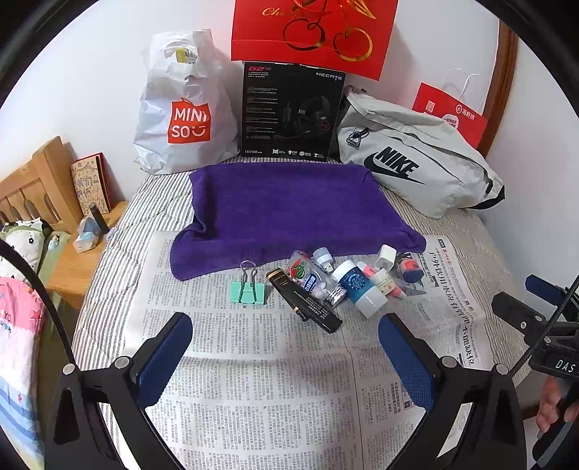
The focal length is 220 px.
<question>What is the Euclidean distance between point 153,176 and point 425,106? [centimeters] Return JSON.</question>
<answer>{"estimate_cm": 70.4}</answer>
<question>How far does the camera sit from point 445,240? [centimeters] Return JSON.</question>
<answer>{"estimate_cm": 36.0}</answer>
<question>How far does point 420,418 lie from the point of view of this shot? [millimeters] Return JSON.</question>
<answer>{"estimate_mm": 173}</answer>
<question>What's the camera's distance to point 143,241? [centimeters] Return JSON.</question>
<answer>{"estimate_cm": 31.0}</answer>
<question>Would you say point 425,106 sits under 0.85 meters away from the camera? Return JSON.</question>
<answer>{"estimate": true}</answer>
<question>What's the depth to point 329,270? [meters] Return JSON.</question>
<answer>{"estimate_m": 0.303}</answer>
